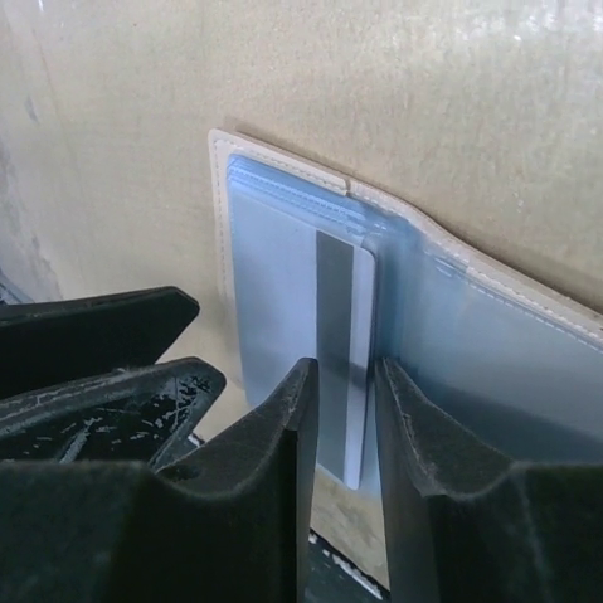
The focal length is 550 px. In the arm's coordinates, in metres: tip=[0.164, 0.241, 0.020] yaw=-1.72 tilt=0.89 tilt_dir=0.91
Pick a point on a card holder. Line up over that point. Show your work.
Card holder: pixel (570, 390)
Going straight down, the gripper lands at: (359, 360)
Offset right in the picture: about 0.057 m
Offset up in the picture: about 0.018 m (as if seen from straight overhead; perspective puts the point's pixel below the landing spot)
Picture right, in the arm's axes = (cos(yaw), sin(yaw)) = (cos(-1.72), sin(-1.72)) = (-0.149, -0.989)
Picture up, in the arm's axes = (-sin(yaw), cos(yaw)) = (0.989, -0.149)
Move = offset right * picture right + offset up * picture up = 0.057 * (-0.149, -0.989) + 0.018 * (0.989, -0.149) = (0.009, -0.059) m
Goal = tip + move = (0.164, 0.241) + (0.009, -0.059) = (0.173, 0.182) m
Length of the move = sqrt(0.009^2 + (-0.059)^2) = 0.060 m
Lined up to begin with (within 0.02 m)? 0.060 >= 0.02, so no
